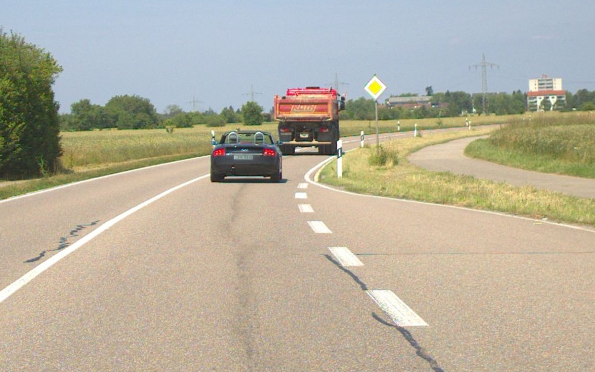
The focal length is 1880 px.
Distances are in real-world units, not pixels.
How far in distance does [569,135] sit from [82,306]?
157 ft

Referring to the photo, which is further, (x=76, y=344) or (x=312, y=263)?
(x=312, y=263)

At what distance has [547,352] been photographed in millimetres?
12695

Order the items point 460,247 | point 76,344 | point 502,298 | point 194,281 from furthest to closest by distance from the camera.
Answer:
point 460,247, point 194,281, point 502,298, point 76,344

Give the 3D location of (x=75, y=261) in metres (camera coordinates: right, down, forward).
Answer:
(-2.43, 0.82, 20.45)

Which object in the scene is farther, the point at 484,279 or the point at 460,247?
the point at 460,247

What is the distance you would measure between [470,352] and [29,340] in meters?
3.07

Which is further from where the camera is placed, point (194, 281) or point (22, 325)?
point (194, 281)

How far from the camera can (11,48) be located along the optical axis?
73236 millimetres

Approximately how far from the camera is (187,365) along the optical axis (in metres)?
11.8

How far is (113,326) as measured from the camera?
14.0 metres

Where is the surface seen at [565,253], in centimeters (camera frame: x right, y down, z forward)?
(309, 78, 2183)

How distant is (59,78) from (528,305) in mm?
60882

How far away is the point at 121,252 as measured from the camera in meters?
21.7

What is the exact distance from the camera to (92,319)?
14469 mm

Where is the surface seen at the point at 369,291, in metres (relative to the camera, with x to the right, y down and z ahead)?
(0.66, 0.96, 17.31)

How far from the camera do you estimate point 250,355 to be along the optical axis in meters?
12.4

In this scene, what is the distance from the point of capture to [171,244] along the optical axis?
932 inches

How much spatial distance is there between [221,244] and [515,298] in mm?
7662

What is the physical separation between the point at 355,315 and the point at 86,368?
378 cm

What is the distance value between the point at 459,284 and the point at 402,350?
518cm

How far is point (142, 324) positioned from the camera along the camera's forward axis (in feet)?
46.5

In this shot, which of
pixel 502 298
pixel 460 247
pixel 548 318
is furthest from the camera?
pixel 460 247
